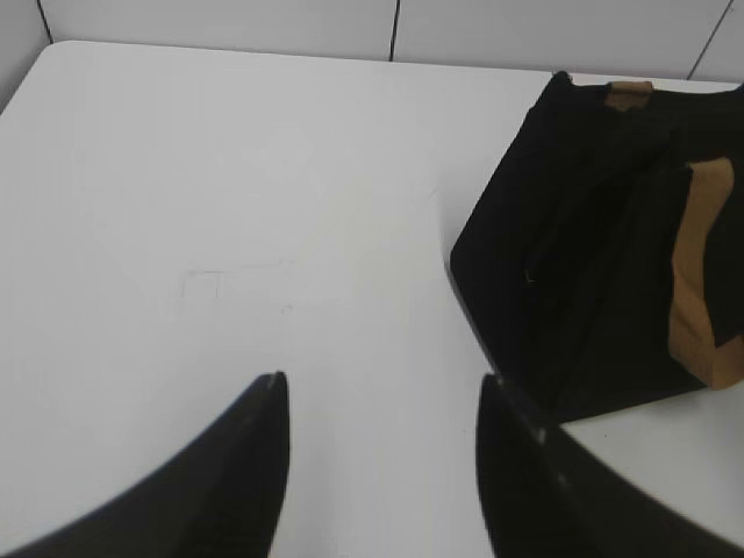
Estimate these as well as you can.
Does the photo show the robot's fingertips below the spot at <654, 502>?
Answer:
no
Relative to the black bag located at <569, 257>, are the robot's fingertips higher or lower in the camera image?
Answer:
lower
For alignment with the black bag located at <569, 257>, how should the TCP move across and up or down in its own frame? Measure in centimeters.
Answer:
11.3 cm to the right / 4.5 cm down
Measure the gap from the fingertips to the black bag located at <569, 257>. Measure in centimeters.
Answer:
25.4 cm
